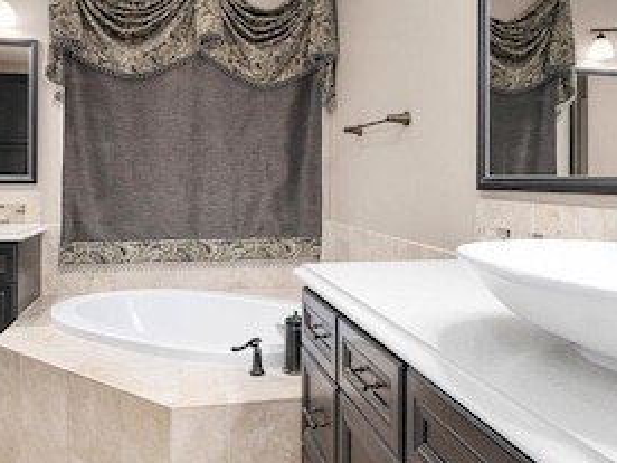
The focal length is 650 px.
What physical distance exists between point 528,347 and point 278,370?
1.42 m

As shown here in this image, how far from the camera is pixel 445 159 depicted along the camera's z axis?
2.27m

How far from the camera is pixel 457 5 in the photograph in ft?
6.95

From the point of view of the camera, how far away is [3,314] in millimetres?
3058

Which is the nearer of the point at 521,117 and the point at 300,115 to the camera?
the point at 521,117

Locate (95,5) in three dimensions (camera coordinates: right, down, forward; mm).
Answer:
(-1152, -1226, 3422)

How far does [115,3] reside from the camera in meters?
3.45

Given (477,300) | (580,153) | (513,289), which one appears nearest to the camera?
(513,289)

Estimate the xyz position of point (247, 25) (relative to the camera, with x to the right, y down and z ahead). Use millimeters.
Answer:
(-348, -1174, 3595)

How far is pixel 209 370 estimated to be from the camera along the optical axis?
2284mm

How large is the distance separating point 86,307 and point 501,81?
2284mm

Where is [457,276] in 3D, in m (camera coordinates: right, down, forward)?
(0.37, 0.10, 1.62)

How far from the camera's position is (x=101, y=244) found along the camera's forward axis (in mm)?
3602

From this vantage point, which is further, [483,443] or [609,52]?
[609,52]

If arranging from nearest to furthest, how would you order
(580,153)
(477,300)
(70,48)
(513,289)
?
1. (513,289)
2. (477,300)
3. (580,153)
4. (70,48)

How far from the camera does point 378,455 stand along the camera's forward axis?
1.23 metres

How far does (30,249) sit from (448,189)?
7.14ft

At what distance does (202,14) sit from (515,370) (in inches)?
121

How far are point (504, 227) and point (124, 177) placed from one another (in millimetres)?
2365

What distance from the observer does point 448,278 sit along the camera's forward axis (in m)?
1.58

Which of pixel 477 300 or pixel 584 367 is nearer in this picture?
pixel 584 367

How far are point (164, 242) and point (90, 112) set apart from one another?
32.3 inches

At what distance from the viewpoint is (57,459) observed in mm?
2376
